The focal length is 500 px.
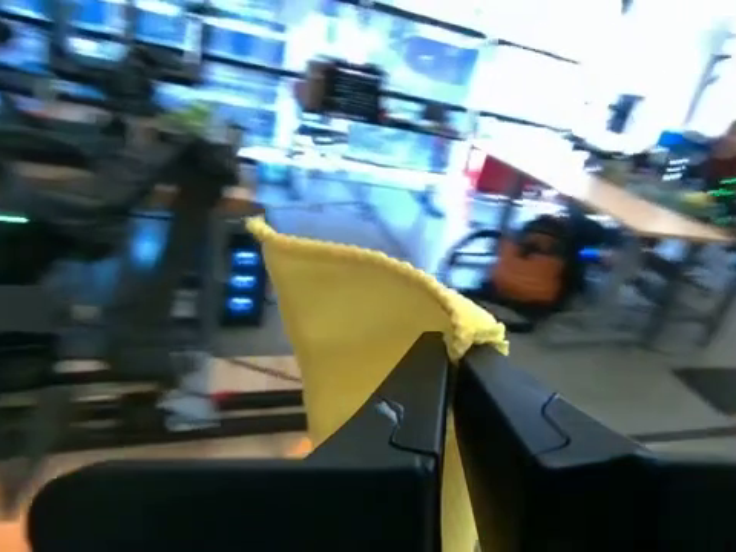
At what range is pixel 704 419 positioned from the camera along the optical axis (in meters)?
2.321

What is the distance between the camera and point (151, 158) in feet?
1.761

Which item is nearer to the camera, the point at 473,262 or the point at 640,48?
the point at 473,262

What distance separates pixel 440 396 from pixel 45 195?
455 mm

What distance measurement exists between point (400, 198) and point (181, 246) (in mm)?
3821

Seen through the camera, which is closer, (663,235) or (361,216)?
(663,235)

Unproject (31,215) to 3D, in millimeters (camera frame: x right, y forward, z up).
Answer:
(-249, 393, 45)

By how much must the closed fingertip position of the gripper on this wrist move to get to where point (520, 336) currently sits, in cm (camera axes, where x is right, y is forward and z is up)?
(85.7, 268.6, -32.8)

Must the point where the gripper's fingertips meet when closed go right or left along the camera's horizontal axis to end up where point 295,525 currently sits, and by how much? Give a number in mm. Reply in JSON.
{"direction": "left", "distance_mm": 26}

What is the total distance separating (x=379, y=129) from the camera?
4.115 metres

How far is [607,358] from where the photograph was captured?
8.898ft

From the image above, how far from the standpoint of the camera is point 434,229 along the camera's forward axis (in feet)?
13.079

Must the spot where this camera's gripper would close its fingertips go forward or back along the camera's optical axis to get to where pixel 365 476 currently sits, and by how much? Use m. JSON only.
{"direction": "back", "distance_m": 0.072}

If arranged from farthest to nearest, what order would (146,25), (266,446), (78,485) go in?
(146,25) → (266,446) → (78,485)

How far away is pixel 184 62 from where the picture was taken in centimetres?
372.0

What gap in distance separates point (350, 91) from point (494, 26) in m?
1.279

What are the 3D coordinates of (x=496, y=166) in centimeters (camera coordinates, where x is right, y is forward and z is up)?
(90.2, 343.3, 76.8)

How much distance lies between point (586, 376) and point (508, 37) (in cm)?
285.6

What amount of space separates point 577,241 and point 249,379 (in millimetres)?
2554

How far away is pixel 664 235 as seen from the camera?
2.205 m

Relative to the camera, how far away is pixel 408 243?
3.649 meters

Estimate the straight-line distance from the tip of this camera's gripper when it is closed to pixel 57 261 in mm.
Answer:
431

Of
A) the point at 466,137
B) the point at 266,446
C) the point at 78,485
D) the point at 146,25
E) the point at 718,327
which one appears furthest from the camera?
the point at 466,137

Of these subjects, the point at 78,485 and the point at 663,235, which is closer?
the point at 78,485

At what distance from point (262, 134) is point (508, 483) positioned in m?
4.181

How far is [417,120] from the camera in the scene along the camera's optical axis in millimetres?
4126

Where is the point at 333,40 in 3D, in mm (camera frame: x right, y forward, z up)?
(-253, 3832, 1793)
